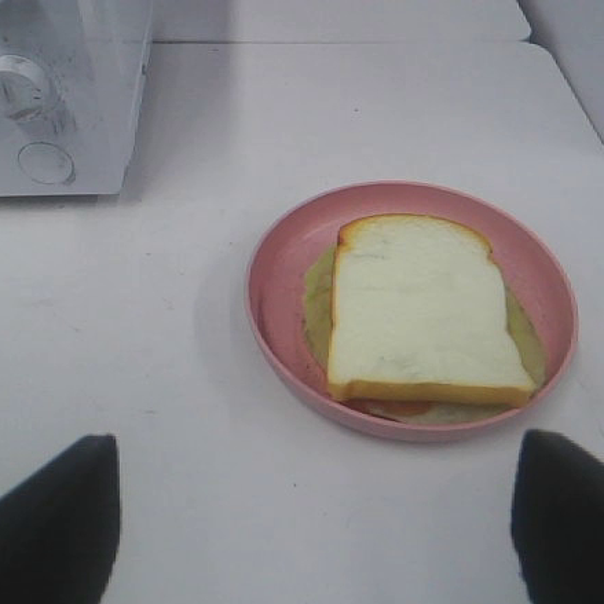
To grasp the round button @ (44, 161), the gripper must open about 3 centimeters.
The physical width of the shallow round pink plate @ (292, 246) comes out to 21 centimeters.
